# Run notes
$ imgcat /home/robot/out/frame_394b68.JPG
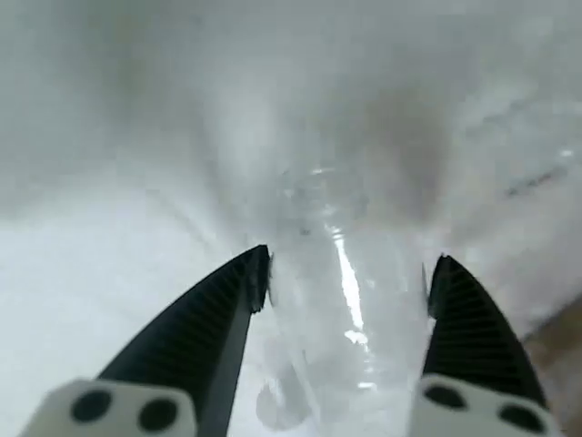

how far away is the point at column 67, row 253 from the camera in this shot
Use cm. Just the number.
13.9
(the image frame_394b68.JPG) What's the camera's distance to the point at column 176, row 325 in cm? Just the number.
9.9
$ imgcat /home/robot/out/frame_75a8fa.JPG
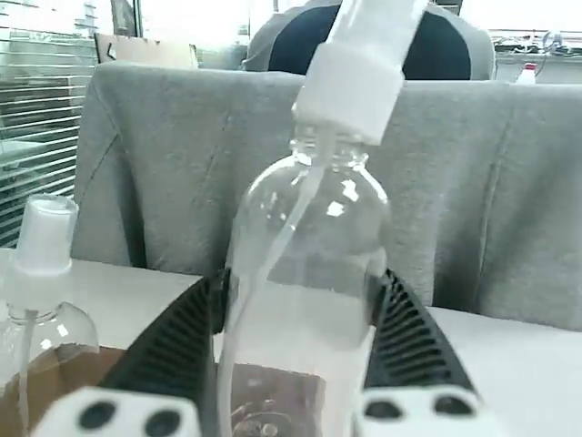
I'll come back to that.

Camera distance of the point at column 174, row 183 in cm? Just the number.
43.2
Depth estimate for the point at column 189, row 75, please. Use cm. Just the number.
38.3
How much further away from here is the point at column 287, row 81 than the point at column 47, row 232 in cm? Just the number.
20.2
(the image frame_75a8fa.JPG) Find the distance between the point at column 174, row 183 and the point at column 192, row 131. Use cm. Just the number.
6.2
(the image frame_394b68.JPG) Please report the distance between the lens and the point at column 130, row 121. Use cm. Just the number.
12.0
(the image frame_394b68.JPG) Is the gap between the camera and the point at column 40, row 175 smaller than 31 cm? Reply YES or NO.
YES
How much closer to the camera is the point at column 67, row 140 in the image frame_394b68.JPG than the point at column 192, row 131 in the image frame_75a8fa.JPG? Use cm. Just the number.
28.4
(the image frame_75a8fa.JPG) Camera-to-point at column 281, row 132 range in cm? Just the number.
37.8
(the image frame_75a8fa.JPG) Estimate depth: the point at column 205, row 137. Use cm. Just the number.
40.5
